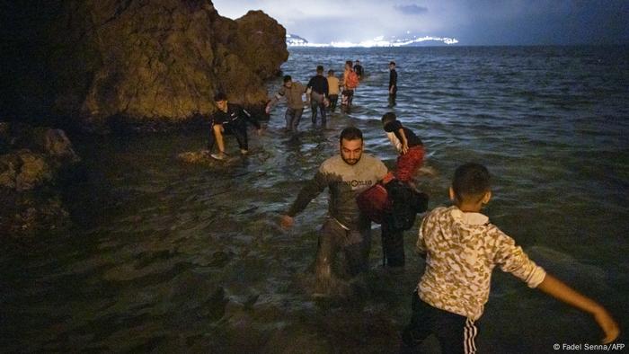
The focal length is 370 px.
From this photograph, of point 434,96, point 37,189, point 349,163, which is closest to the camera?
point 349,163

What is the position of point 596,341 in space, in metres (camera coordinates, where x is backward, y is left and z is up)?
(-3.79, -2.92, -1.71)

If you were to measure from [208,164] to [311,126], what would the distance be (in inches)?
236

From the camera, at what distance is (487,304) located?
4.35 metres

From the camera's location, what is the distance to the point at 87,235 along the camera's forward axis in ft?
19.4

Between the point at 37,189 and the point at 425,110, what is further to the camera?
the point at 425,110

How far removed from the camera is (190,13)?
16047 millimetres

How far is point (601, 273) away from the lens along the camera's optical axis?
4.82 m

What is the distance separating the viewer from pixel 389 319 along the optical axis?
4.11 m

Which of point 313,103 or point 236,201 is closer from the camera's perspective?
point 236,201

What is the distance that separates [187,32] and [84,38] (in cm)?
384

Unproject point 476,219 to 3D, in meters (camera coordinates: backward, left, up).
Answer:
(-2.36, -1.05, -0.28)

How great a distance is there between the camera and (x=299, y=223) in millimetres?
6492

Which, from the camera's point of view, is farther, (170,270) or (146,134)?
(146,134)

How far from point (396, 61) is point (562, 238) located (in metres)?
78.9

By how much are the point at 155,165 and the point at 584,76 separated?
38953 mm

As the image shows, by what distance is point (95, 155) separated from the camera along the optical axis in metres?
10.5

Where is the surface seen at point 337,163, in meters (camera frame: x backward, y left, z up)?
(-4.09, -0.26, 0.15)

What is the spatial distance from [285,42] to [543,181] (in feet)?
114

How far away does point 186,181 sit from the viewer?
853 cm

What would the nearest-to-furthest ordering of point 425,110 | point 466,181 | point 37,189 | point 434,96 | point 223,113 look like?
1. point 466,181
2. point 37,189
3. point 223,113
4. point 425,110
5. point 434,96

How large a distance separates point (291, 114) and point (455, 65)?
56603 mm

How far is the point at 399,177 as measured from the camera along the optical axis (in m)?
7.00
